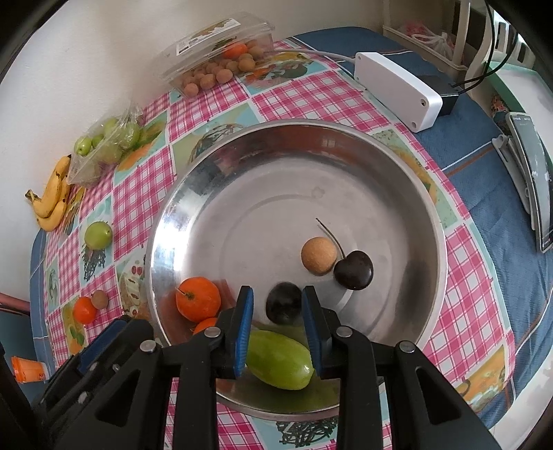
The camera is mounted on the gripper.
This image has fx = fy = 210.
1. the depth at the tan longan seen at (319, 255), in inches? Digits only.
5.6
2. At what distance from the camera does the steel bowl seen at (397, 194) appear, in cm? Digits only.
14.1
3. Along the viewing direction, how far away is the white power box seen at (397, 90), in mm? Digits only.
155
